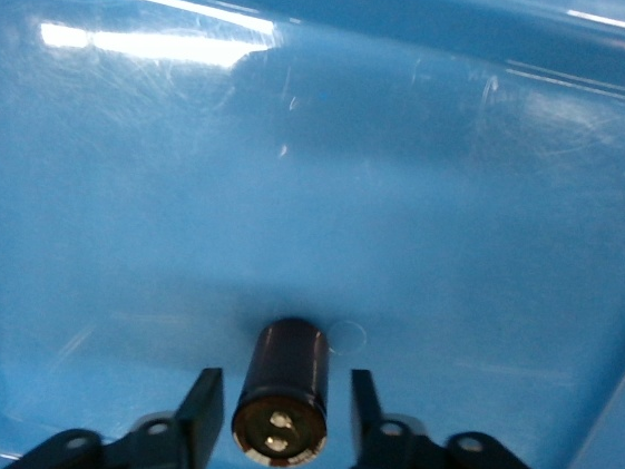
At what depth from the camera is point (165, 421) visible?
118mm

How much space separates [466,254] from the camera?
0.158 m

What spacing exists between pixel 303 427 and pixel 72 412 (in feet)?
0.417

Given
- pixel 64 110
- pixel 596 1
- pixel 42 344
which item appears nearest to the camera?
pixel 596 1

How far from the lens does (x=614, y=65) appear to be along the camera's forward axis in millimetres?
132

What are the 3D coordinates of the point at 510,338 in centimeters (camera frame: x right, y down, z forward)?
(7.8, 4.1, 16.9)

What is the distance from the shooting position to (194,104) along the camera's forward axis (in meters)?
0.144

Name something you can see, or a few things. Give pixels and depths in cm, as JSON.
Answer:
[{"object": "capacitor", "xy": [283, 383], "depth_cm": 13.2}, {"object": "blue tray", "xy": [420, 195], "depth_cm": 15.1}]

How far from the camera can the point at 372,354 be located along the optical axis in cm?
17.5

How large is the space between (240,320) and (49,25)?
12.0 centimetres

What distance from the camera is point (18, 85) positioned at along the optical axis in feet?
0.475

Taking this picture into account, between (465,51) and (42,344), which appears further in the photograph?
(42,344)

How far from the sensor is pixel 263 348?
15.4 centimetres

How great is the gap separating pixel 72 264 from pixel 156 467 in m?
0.104

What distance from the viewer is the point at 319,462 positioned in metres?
0.197

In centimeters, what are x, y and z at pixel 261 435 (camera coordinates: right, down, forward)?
(-1.6, 6.2, 13.1)

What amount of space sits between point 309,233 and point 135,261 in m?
0.068

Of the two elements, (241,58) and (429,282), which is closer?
(241,58)
